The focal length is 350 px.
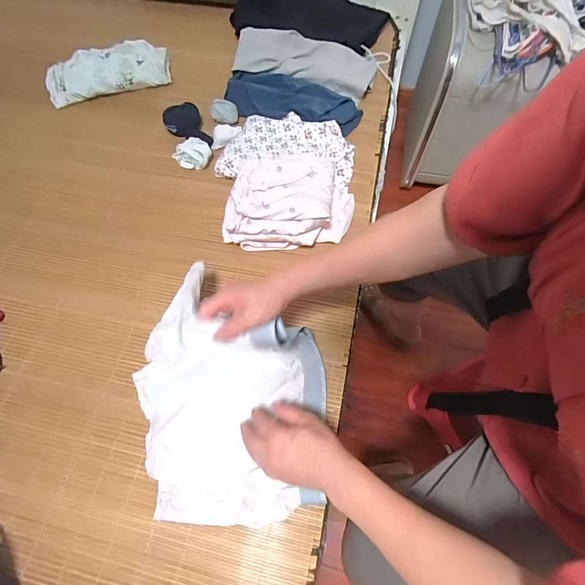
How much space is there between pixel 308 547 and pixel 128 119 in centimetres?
92.5

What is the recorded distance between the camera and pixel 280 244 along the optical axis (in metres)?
0.642

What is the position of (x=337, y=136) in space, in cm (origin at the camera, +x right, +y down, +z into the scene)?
(9.5, -32.6, 72.7)

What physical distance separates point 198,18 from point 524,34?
0.858 metres

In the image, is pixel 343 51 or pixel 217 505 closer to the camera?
pixel 217 505

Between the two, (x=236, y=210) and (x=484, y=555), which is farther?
(x=236, y=210)

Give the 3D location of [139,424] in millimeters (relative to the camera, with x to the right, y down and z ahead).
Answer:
(-232, 201, 527)

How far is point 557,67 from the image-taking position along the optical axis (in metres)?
0.801

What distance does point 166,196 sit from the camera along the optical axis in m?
0.718

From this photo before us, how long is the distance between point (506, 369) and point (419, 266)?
0.163 meters

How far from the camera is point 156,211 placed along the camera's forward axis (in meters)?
0.701

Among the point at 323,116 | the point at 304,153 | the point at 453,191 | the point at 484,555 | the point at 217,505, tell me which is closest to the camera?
the point at 484,555

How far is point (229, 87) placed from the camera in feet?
2.614

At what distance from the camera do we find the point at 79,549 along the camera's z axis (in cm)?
45.6

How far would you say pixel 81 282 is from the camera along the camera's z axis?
2.084ft

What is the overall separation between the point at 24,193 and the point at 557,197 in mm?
905

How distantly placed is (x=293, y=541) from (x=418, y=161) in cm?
102.4

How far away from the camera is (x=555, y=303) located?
270 millimetres

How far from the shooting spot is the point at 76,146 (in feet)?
2.568

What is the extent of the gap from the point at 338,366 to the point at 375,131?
54.2 cm

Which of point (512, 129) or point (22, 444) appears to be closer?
point (512, 129)

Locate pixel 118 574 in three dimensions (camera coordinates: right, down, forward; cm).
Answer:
(-22.3, 36.1, 44.4)

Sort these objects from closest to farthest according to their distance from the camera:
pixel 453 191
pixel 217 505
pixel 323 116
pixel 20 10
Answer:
pixel 453 191, pixel 217 505, pixel 323 116, pixel 20 10
